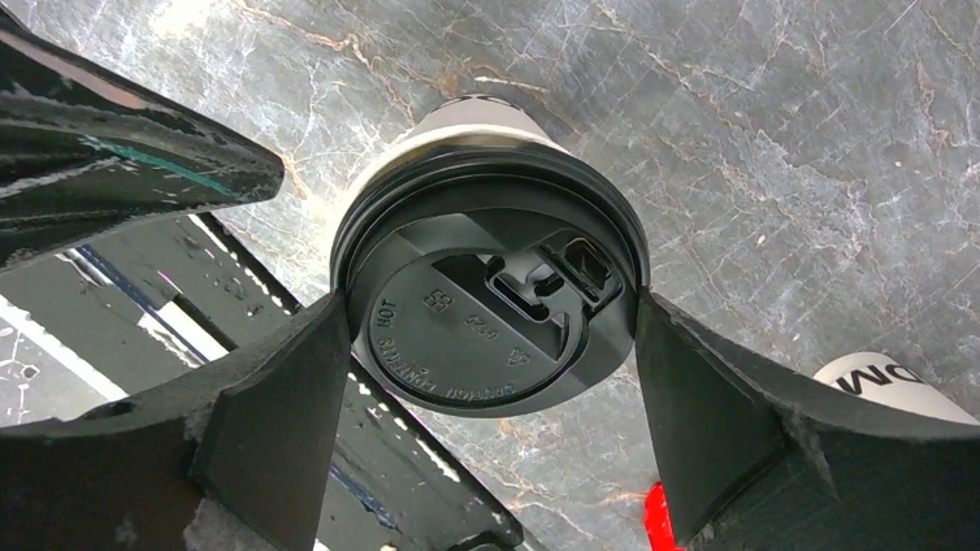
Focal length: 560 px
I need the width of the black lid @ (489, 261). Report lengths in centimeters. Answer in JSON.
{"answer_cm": 8.2}
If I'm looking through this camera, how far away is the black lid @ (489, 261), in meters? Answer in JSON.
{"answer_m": 0.142}
